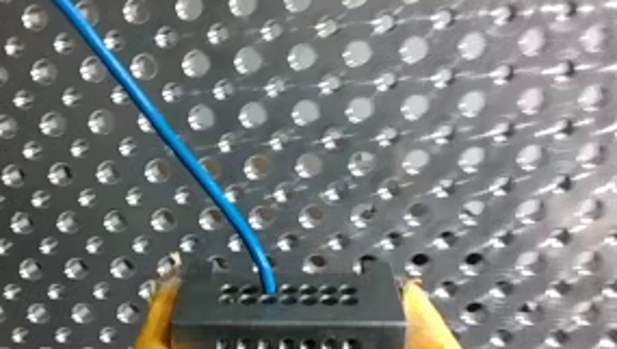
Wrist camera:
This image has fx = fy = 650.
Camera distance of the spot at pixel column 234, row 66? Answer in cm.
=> approx. 24 centimetres
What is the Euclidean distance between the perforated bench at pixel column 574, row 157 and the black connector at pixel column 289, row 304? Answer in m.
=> approx. 0.15 metres
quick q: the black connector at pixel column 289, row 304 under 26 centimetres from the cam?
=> yes
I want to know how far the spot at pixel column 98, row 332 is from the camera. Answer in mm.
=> approx. 271 millimetres
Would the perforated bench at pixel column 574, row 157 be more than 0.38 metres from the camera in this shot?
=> no
